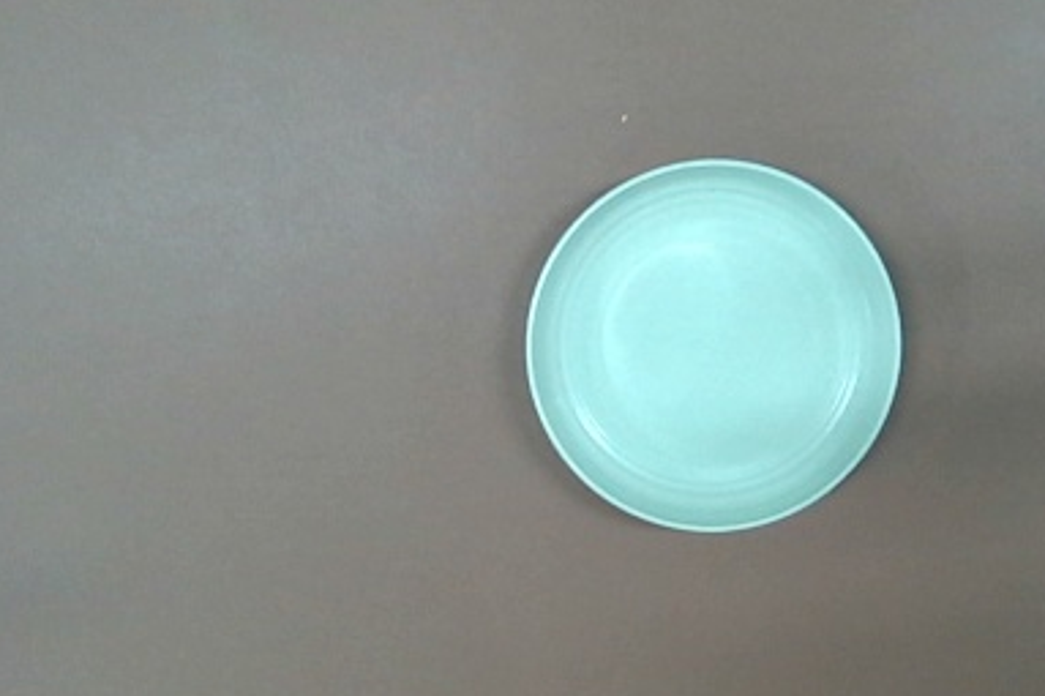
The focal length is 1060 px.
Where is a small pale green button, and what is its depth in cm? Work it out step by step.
Position in the image: (716, 317)
Edges: (527, 345), (899, 345)
Apparent size = 899 - 527 = 372 px
True size ≈ 18.2 cm
Depth = focal length · true size / apparent size = 1060 · 18.2 / 372 = 51.9 cm
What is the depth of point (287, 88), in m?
0.520
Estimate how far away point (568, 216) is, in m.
0.530
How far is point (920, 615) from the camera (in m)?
0.552
